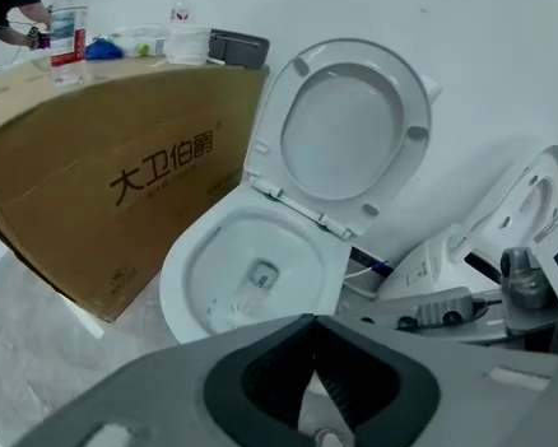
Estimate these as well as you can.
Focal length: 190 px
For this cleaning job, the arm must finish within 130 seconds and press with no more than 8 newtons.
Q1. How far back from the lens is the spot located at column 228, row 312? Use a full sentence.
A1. The depth of the spot located at column 228, row 312 is 45.5 cm.

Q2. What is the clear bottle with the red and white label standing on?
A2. It is standing on top of the large cardboard box.

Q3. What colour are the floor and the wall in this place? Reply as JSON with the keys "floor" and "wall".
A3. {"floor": "grey", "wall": "white"}

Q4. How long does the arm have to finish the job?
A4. 130 seconds

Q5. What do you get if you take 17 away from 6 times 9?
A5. 37

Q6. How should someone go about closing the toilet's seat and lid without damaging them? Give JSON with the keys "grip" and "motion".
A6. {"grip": "hold the outer edge, away from the hinges", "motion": "lower slowly and don't let it slam"}

